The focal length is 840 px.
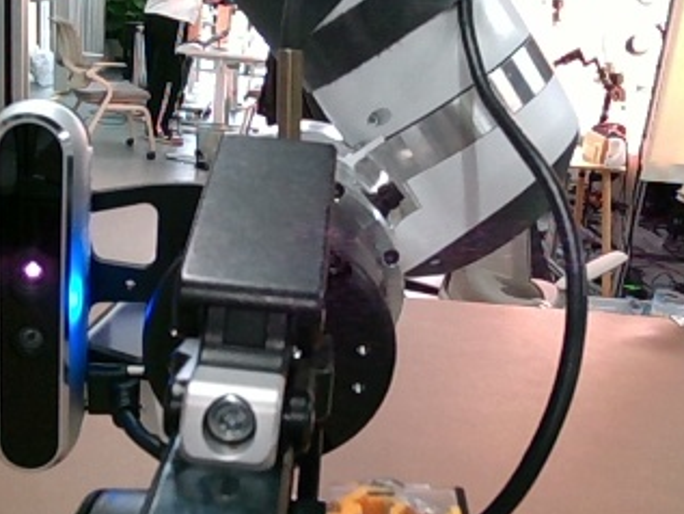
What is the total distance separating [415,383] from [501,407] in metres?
0.122

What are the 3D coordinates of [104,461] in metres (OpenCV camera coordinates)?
(-0.254, 0.218, 0.887)

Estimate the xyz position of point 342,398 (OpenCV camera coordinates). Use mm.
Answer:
(0, 46, 274)

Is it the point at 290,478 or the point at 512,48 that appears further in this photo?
the point at 512,48

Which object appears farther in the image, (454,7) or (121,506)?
(454,7)

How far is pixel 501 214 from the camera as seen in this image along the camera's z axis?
328mm

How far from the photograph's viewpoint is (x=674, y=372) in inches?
51.59

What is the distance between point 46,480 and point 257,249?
0.769 meters

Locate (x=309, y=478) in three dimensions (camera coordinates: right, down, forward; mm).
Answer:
(-7, 48, 179)

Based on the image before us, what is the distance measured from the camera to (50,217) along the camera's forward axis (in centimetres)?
22.6

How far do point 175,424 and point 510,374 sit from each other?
3.676 ft

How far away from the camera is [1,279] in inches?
8.99

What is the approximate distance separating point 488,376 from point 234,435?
1109 millimetres

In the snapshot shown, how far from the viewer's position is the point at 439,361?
4.111 ft

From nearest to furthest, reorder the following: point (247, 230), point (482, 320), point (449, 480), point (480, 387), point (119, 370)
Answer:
point (247, 230) → point (119, 370) → point (449, 480) → point (480, 387) → point (482, 320)

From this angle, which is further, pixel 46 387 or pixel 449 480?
pixel 449 480

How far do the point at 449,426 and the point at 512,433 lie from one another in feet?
0.260

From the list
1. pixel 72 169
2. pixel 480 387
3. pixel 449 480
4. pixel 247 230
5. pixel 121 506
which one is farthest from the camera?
pixel 480 387

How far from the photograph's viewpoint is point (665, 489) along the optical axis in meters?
0.962

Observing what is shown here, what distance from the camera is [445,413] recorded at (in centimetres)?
108.8

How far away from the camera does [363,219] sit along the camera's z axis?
12.11 inches

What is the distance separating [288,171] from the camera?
187mm

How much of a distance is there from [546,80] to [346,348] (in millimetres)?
138
